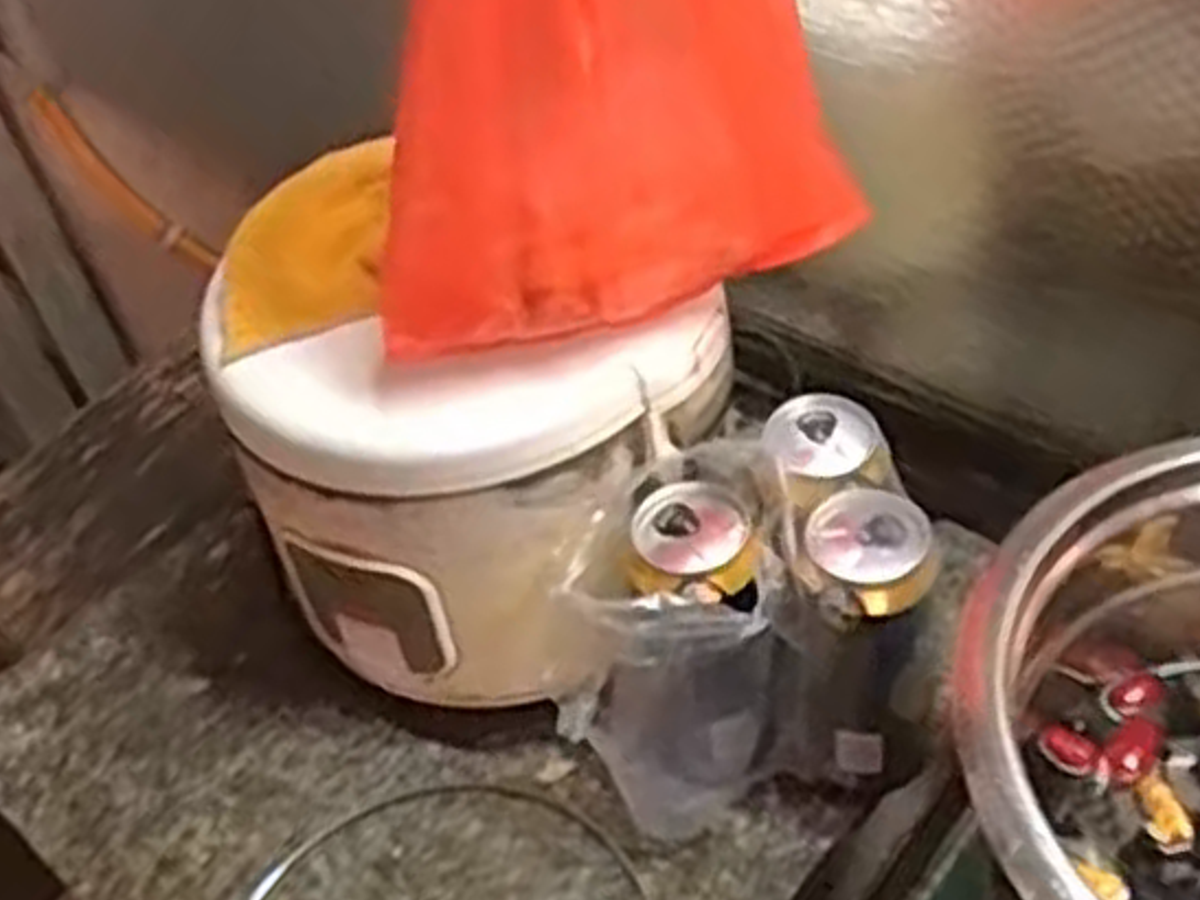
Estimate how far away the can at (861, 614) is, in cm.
68.6
